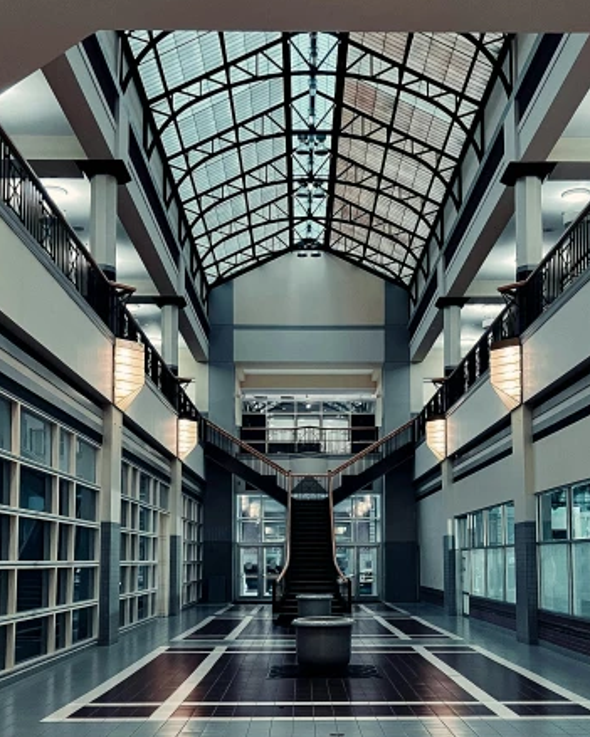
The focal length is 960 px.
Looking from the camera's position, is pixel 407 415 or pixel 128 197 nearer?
pixel 128 197

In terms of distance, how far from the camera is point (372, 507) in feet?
95.2

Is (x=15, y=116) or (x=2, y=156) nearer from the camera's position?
(x=2, y=156)

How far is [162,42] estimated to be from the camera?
1629cm

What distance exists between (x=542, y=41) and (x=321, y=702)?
9150 mm

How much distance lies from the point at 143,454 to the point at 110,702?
29.4 feet

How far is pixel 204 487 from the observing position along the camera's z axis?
91.1ft

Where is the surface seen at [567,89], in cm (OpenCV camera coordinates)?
(326, -332, 1178)

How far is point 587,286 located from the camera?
11459 millimetres

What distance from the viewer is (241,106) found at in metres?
20.1

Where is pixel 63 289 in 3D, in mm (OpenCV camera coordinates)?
(-2768, -931, 11643)

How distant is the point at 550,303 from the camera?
13.4 m

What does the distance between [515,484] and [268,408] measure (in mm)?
19473

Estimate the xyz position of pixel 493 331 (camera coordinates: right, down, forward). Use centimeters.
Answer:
(350, -64, 1705)

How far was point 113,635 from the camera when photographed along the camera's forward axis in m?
14.1

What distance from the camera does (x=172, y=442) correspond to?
782 inches

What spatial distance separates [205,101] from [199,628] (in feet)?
33.1

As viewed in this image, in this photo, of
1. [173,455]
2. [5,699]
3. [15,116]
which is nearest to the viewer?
[5,699]

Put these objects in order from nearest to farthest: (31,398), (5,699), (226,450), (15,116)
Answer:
(5,699) → (31,398) → (15,116) → (226,450)

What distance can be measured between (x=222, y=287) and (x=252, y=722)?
22501mm

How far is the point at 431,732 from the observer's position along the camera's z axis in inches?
288

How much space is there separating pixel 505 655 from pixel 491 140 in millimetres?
8814

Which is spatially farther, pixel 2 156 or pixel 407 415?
pixel 407 415
